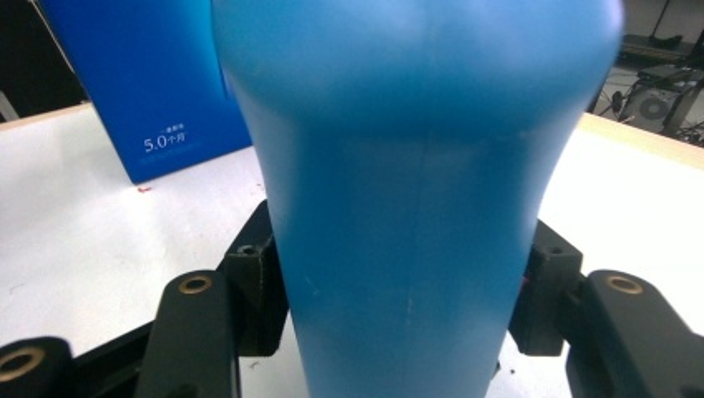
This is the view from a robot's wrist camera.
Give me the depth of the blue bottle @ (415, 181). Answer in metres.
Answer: 0.046 metres from the camera.
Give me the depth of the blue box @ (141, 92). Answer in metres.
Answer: 0.262 metres from the camera.
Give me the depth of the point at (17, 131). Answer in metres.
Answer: 0.381 metres from the camera.
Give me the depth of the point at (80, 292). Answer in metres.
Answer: 0.209 metres from the camera.
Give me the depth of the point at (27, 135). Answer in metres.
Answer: 0.373 metres from the camera.
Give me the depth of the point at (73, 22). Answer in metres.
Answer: 0.223 metres from the camera.
